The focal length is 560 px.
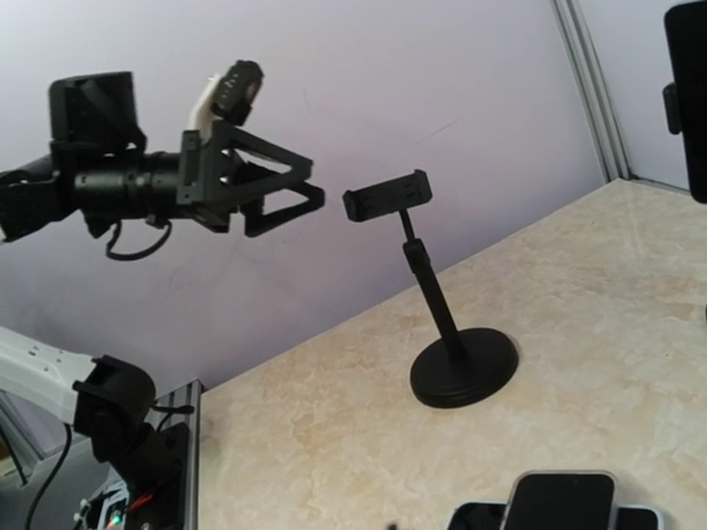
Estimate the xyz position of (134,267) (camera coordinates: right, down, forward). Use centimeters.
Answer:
(-29.3, 0.3, 74.6)

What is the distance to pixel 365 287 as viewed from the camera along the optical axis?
829mm

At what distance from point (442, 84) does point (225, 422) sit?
0.54 metres

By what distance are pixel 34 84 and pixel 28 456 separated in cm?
54.1

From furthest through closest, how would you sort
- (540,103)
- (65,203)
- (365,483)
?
(540,103) → (365,483) → (65,203)

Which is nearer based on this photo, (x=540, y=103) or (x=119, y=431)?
(x=119, y=431)

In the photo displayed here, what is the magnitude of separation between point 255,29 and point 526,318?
492 millimetres

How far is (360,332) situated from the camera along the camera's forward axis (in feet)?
2.41

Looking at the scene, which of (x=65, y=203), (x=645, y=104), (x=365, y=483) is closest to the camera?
(x=65, y=203)

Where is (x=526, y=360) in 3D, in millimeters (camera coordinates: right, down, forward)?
(176, 94, 538)

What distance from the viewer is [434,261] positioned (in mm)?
843

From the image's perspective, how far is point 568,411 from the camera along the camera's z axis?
0.45 meters

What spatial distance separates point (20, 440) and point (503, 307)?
716mm

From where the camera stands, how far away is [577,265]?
65.0 cm

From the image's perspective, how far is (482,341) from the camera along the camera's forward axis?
22.45 inches

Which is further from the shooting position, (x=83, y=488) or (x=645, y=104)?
(x=645, y=104)

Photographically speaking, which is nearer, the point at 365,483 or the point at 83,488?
the point at 365,483

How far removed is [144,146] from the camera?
452mm

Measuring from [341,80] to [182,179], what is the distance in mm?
396

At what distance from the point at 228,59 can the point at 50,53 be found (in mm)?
231

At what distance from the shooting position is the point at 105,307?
751 mm

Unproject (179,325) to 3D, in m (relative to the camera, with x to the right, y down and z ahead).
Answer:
(-0.240, 0.085, 0.782)

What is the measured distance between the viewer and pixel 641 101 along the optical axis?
28.99 inches
